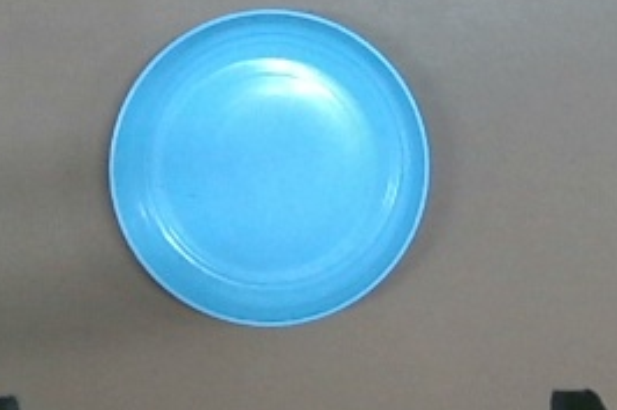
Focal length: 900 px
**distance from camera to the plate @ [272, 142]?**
I'd estimate 573 millimetres.

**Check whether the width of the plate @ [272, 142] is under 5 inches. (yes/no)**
no

